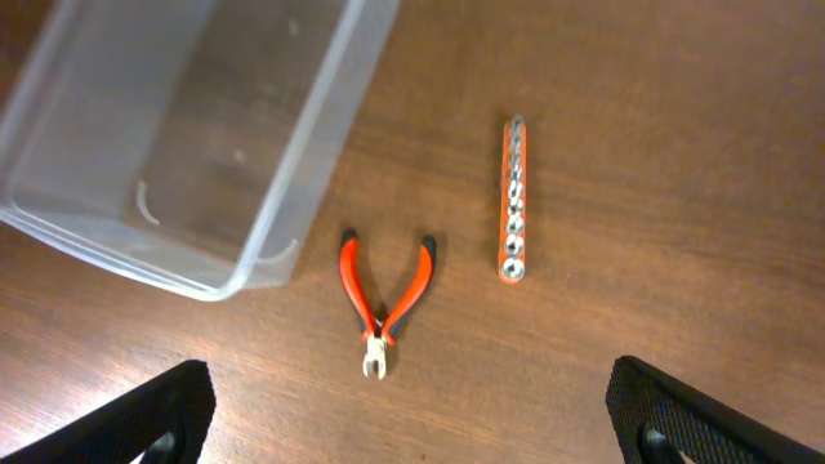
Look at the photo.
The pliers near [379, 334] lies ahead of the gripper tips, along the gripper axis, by 16.9 cm.
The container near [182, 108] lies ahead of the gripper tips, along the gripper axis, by 29.6 cm.
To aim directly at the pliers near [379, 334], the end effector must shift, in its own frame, down.
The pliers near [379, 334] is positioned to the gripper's left.
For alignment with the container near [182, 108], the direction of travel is left.
